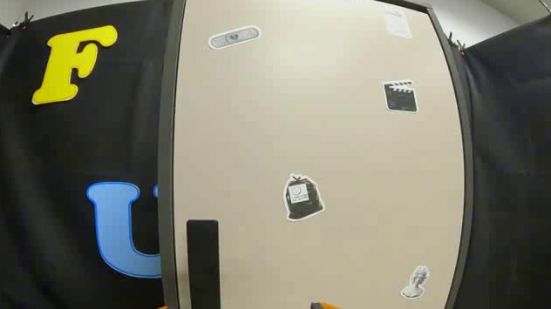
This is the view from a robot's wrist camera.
Query: how far apart the shoe cabinet at (x=321, y=211) and the dark vertical handle at (x=203, y=277)
Result: 14.3 cm.
Query: How do the dark vertical handle at (x=203, y=277) and the surface at (x=3, y=241) compare, which is closer to the camera?
Result: The dark vertical handle at (x=203, y=277).
Query: How far is the surface at (x=39, y=300) from me, looking through this camera?
Result: 53.4 cm.
Query: In the actual world, the surface at (x=391, y=281) is how far from the surface at (x=153, y=307)?
Result: 65.4 cm.
